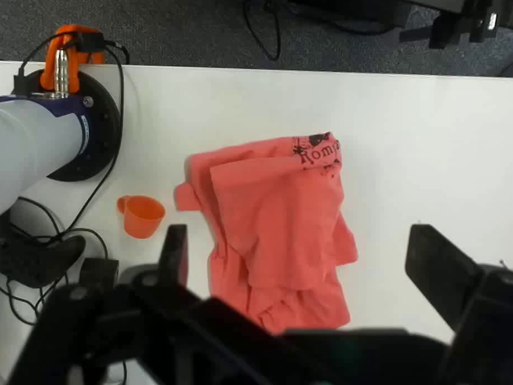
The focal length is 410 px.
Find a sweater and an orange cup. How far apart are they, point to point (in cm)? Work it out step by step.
Sweater: pixel (276, 218), depth ≈ 55.5 cm
Orange cup: pixel (142, 217), depth ≈ 58.7 cm
Offset in the image plane ≈ 18.8 cm
Depth offset = 58.7 - 55.5 = 3.2 cm
Total distance = √(offset in the image plane² + depth offset²) = √(18.8² + 3.2²) = 19.1 cm
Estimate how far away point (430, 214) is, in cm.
60.0
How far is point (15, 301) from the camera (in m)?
0.669
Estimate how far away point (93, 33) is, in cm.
53.2
